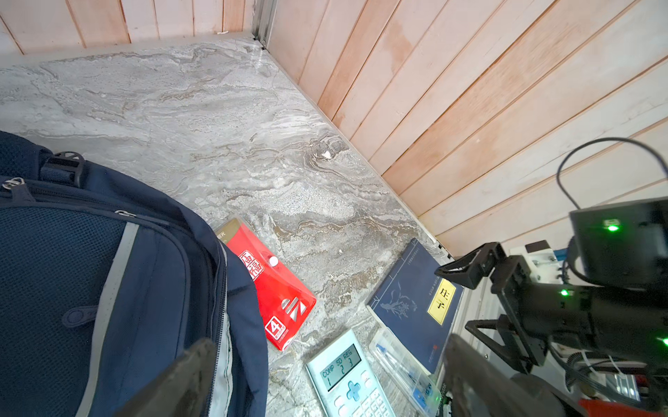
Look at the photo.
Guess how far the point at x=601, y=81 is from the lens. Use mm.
~330 millimeters
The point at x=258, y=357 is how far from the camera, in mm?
~248 millimeters
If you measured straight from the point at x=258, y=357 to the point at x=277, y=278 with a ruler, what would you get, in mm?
~97 millimeters
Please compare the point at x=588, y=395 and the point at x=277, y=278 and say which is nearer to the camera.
the point at x=277, y=278
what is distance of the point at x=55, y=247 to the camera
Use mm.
~205 millimeters
